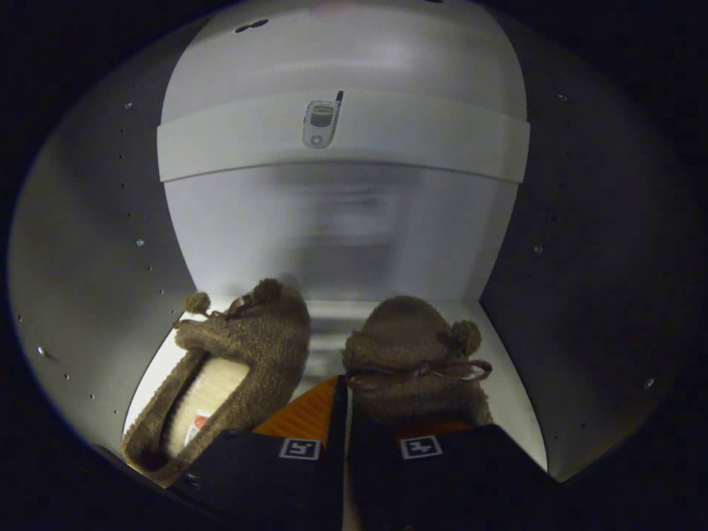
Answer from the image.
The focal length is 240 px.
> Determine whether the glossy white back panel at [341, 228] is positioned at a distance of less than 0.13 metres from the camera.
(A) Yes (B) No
B
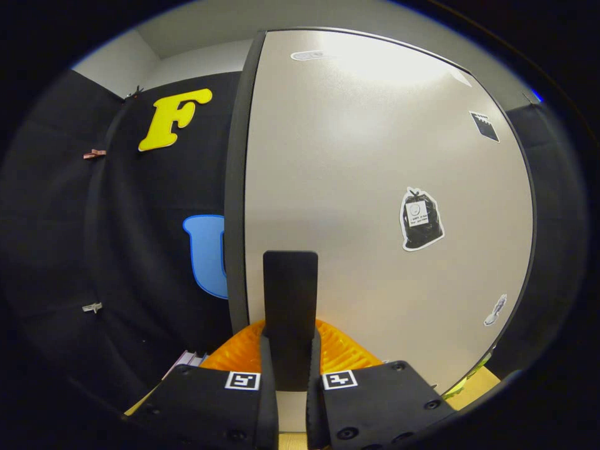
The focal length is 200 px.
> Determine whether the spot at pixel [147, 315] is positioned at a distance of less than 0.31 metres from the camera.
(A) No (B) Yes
A
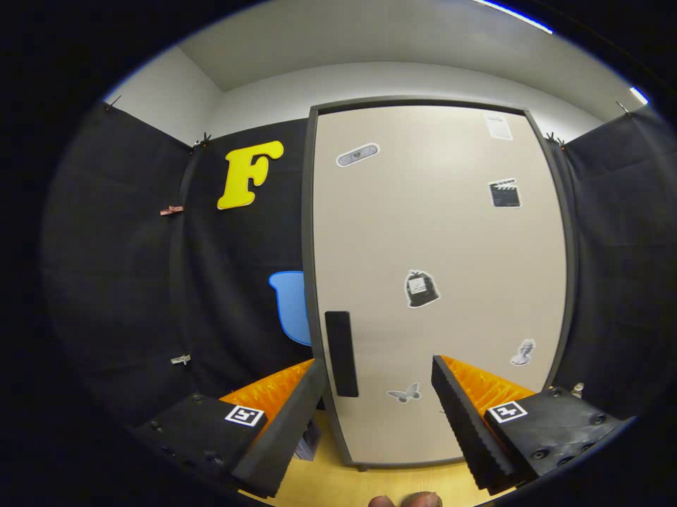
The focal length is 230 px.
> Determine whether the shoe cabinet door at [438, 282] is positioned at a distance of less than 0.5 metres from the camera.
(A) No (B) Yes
B
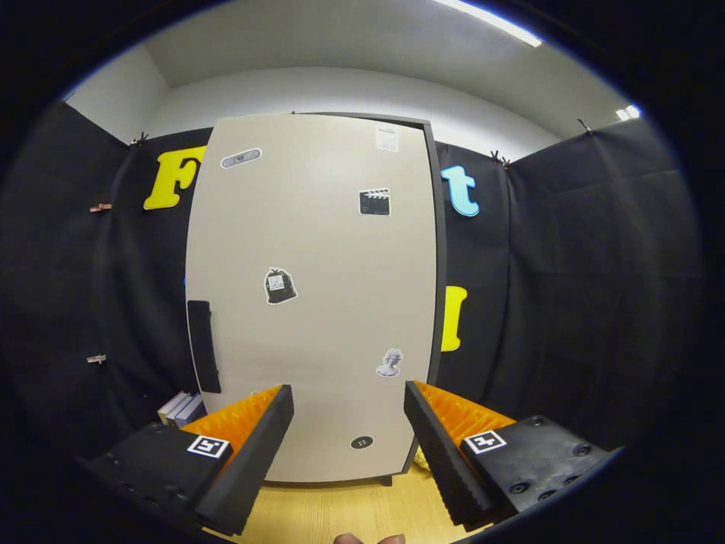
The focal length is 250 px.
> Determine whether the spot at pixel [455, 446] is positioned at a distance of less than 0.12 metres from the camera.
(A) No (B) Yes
B
